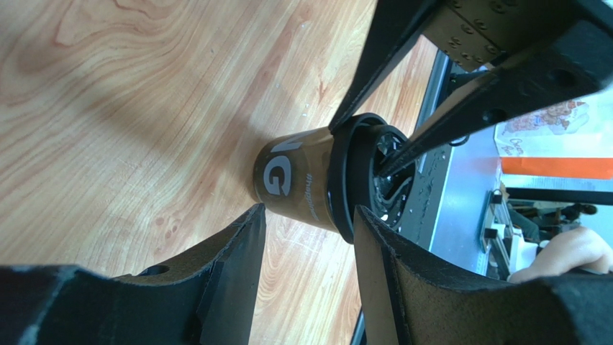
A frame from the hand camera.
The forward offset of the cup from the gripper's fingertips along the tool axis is 0.04 m.
